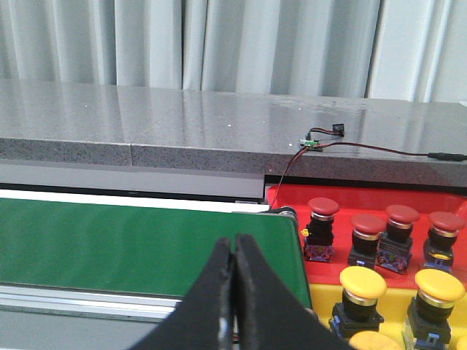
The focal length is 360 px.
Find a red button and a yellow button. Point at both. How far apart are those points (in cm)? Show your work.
Red button: at (326, 207), depth ~ 43.8 cm
Yellow button: at (360, 281), depth ~ 30.6 cm
Gap across the image ~ 4.7 cm
Depth gap = 43.8 - 30.6 = 13.2 cm
Total distance = sqrt(gap across the image**2 + depth gap**2) = sqrt(4.7**2 + 13.2**2) = 14.0 cm
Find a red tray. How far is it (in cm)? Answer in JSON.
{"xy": [370, 200], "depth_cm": 59.3}
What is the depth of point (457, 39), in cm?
105.3
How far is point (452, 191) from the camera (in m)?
0.59
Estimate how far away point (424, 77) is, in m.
1.10
